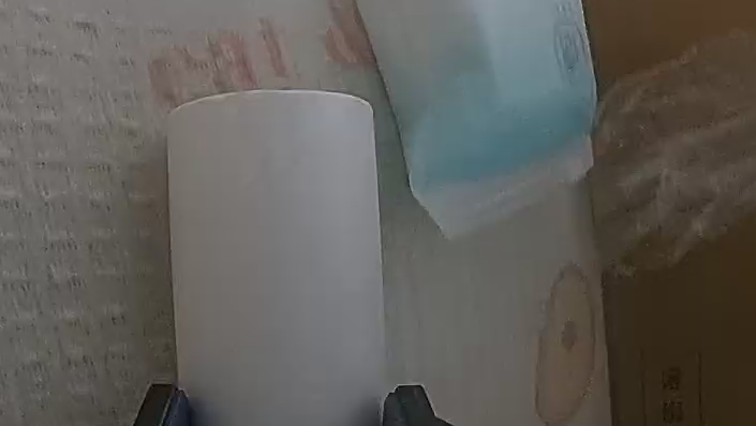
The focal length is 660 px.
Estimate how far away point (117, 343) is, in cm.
13.9
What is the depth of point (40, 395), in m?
0.127
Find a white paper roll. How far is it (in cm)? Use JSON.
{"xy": [269, 177], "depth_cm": 11.8}
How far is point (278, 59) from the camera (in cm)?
17.3
